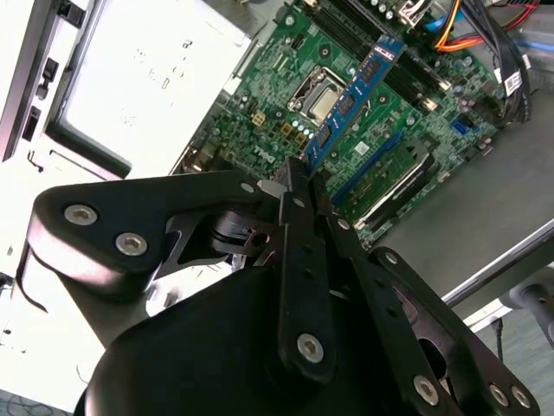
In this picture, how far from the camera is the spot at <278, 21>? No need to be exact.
Approx. 32 cm
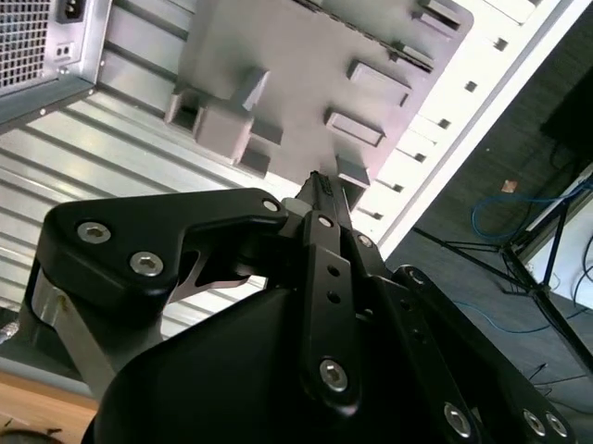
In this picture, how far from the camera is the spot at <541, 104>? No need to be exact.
Approx. 110 cm
